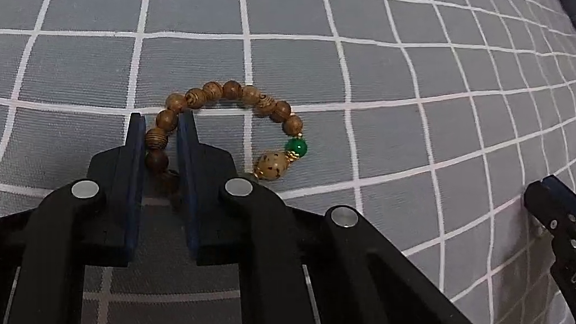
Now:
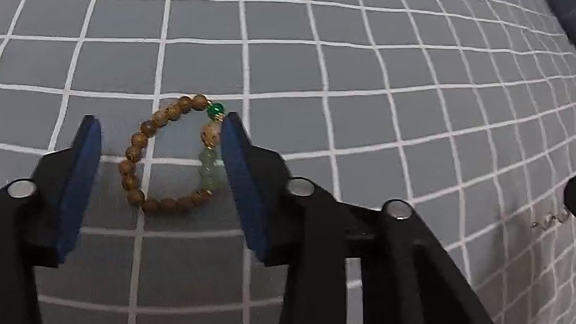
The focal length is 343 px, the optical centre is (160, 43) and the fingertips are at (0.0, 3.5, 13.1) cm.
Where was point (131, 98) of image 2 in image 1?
[97, 113]
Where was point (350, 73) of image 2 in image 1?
[376, 78]
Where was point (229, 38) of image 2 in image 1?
[227, 32]
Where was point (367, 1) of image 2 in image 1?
out of view
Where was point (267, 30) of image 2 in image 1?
[274, 22]
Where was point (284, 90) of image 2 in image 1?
[299, 100]
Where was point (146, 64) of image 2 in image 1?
[117, 66]
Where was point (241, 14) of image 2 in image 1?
[241, 1]
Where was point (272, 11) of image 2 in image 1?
out of view
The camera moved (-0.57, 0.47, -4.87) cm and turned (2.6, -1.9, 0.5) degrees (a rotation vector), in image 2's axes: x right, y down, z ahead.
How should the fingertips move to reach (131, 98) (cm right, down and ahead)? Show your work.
Same point in image 1: (97, 113)
Lens distortion: small
With the camera's turn undone = (97, 113) rotated by (-2.6, 1.9, -0.5) degrees = (109, 129)
Shift in y = 129 - 98 = 31 px
Pixels from centre = 129 - 43 = 86 px
Depth = (focal length * move down - pixels from centre * move ahead) / shift = (343 * 0.47 - 86 * (-4.87)) / 31 = (161.21 - (-418.82)) / 31 = 580.03 / 31 = 18.7 cm
Right of the camera = (x - centre x) * depth / focal length = (131 - 160) * 18.7 / 343 = -1.6 cm
Down from the camera = (y - centre y) * depth / focal length = (98 - 43) * 18.7 / 343 = 3.0 cm
Offset = (right, down, depth) - fingertips = (-1.6, 3.0, 18.7) - (0.0, 3.5, 13.1) = (-1.6, -0.5, 5.6) cm
If I closed now, would that point be between the fingertips? no
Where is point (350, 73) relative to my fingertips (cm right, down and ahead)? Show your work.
Same point in image 1: (376, 78)
Lens distortion: too large to triangulate
Depth ~ 19.3 cm
Right of the camera ~ 12.0 cm
Down from the camera ~ 1.9 cm
Offset = (right, down, depth) - fingertips = (12.0, 1.9, 19.3) - (0.0, 3.5, 13.1) = (12.0, -1.6, 6.2) cm
If I closed now, would that point be between the fingertips? no
